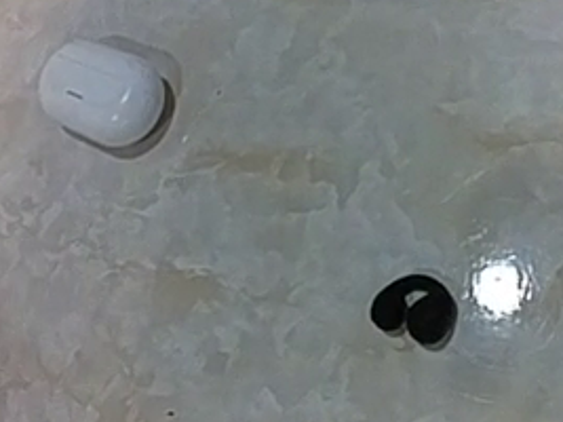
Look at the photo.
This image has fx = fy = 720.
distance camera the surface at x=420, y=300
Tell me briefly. It's roughly 23.1 centimetres from the lens.
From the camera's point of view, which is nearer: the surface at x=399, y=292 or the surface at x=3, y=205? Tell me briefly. The surface at x=399, y=292, it seems.
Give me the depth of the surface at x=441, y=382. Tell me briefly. Approximately 23.0 centimetres.
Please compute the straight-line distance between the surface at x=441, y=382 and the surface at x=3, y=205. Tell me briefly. I'd say 21.6 centimetres.
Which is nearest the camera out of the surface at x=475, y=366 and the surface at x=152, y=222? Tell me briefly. Looks like the surface at x=475, y=366.
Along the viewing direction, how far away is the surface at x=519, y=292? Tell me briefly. It's 22.8 centimetres away.
